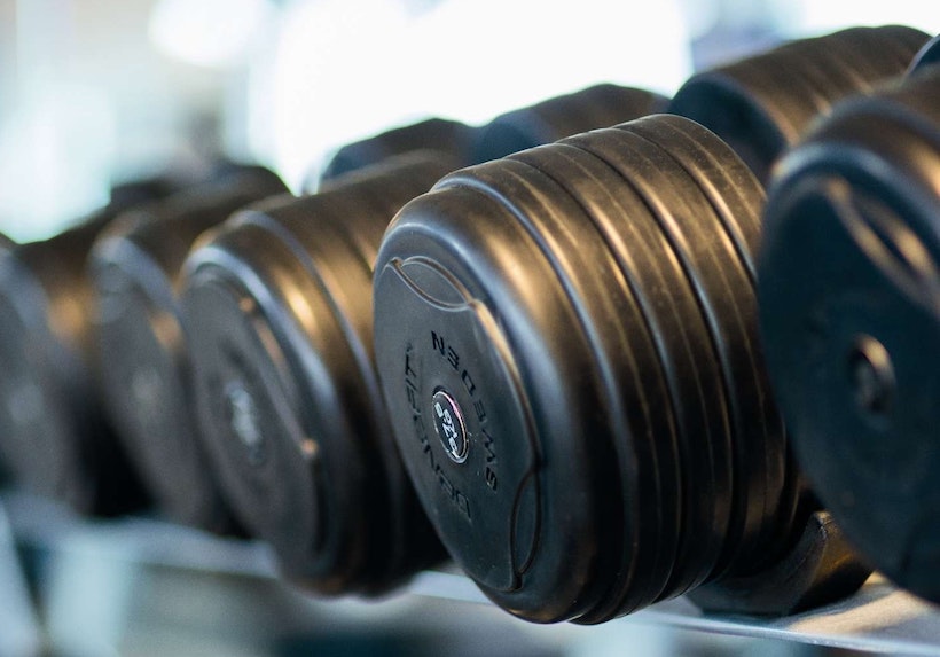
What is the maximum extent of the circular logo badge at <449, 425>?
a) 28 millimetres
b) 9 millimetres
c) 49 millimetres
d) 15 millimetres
a) 28 millimetres
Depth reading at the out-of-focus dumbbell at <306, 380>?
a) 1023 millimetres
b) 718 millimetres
b) 718 millimetres
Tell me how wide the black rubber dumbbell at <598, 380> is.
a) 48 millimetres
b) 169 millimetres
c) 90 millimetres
b) 169 millimetres
